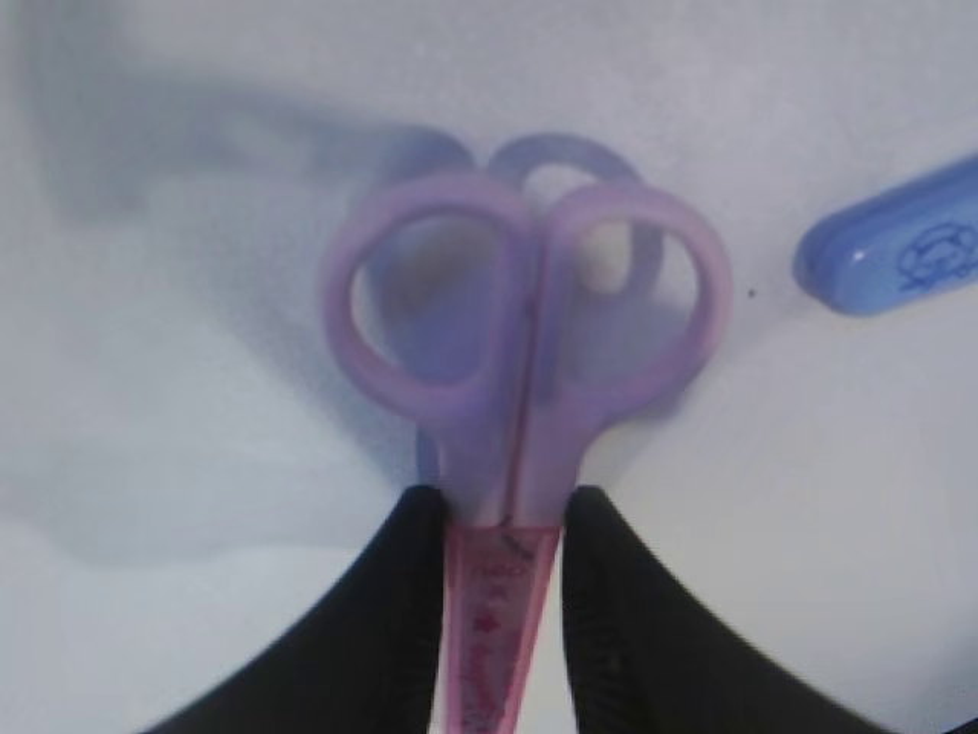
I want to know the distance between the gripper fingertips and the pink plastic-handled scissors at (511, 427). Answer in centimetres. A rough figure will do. 2
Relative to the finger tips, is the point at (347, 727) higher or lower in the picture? lower
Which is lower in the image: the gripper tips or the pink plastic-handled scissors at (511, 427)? the gripper tips
